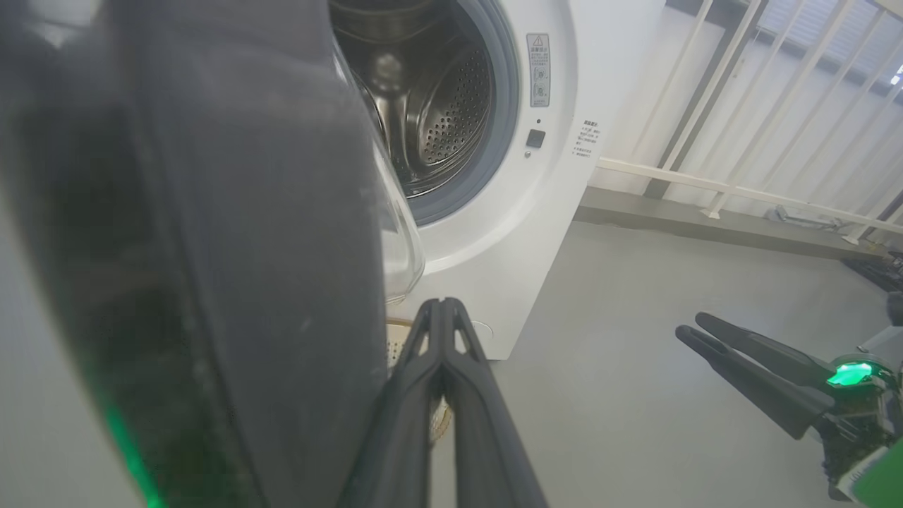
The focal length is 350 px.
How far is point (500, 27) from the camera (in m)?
0.38
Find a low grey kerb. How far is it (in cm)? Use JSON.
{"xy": [705, 228], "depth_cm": 136.9}
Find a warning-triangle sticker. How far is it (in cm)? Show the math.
Location: (539, 68)
Edges: (537, 33), (541, 107)
Apparent span = √((541 - 537)² + (107 - 33)²) = 74 px
Actual span ≈ 8.2 cm
Depth = focal length · actual span / apparent span = 350 · 8.2 / 74 = 38.8 cm
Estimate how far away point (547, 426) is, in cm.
63.0
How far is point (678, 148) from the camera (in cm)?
135.3
